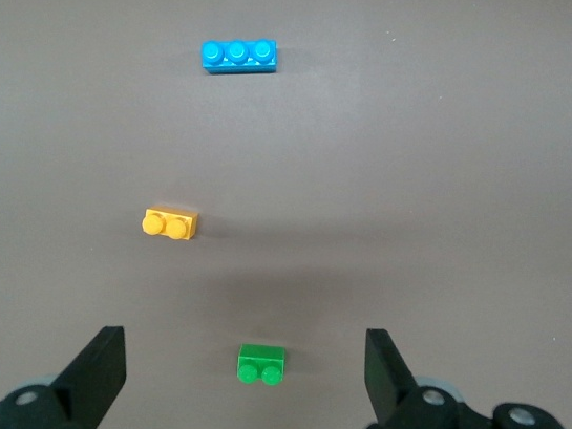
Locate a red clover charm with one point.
No red clover charm in view, so I can't say.
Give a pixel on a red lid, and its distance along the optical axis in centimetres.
I can't spot any red lid.
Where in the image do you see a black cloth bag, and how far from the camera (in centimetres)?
I'd need a view that shows the black cloth bag, and this one doesn't.
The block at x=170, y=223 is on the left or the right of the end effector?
Left.
